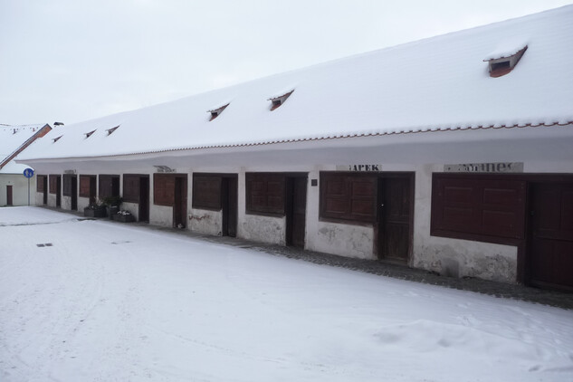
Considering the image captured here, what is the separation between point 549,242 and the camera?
21.6 ft

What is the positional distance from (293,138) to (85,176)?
1564cm

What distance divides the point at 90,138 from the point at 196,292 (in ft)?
58.8

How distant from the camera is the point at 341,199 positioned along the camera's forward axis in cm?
925

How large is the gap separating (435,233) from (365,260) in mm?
1778

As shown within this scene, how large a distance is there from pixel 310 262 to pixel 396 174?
2.69 meters

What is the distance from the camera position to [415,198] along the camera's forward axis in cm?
796

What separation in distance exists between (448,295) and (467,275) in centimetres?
140

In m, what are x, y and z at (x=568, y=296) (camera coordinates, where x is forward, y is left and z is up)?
(6.20, -4.50, -1.68)

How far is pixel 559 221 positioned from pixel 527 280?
113cm

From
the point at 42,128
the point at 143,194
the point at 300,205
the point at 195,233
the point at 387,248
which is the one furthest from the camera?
the point at 42,128

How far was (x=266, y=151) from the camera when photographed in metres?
10.1

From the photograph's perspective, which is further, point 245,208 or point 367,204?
point 245,208

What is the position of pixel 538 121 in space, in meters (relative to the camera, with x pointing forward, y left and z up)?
(5.44, -3.51, 0.97)

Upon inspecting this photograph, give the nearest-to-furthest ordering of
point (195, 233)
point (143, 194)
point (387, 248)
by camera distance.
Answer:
point (387, 248) < point (195, 233) < point (143, 194)

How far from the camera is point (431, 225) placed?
7715mm

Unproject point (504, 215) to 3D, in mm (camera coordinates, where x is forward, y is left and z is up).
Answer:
(6816, -3820, -436)

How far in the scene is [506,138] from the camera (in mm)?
6059

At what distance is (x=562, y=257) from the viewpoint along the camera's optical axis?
6.45 metres

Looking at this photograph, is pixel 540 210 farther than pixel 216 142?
No

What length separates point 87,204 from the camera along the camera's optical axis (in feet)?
65.8

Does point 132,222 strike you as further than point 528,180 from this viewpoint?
Yes

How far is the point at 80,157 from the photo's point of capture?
18328 mm
